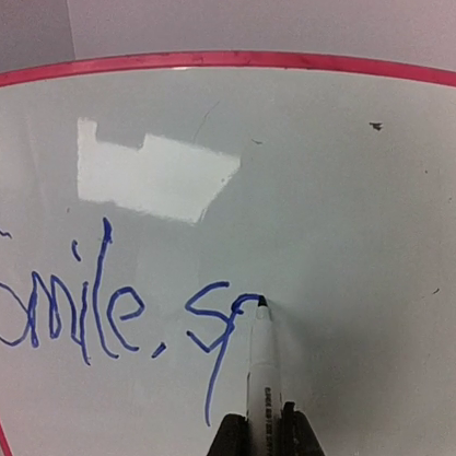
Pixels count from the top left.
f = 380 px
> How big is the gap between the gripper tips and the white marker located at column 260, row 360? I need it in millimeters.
Approximately 25 millimeters.
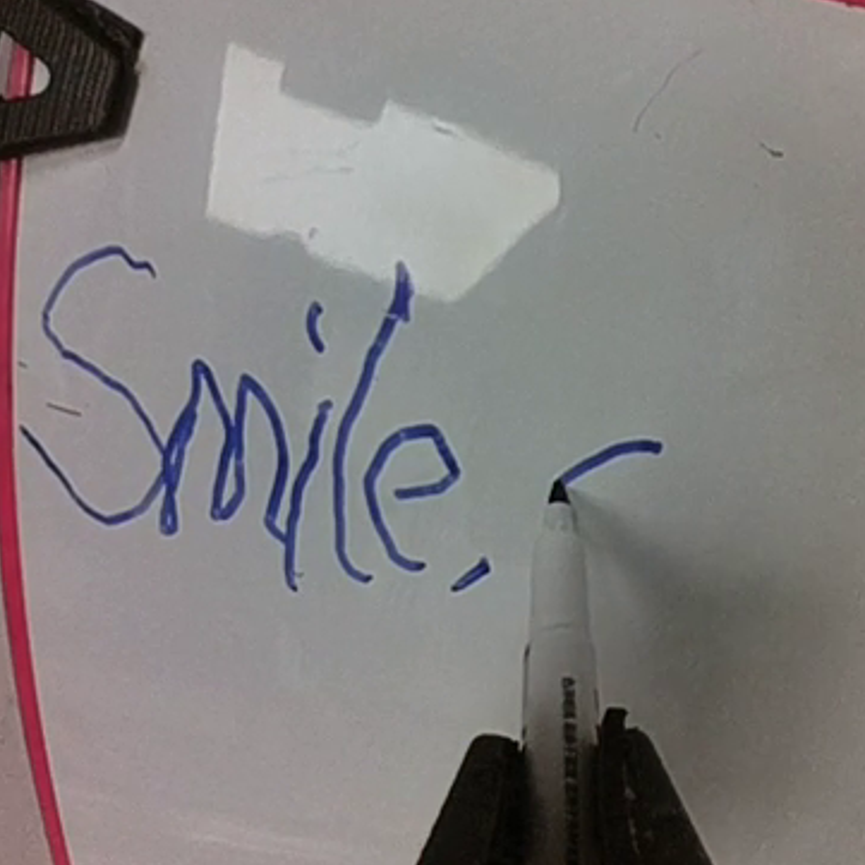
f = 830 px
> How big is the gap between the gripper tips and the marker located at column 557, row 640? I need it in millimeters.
Approximately 19 millimeters.
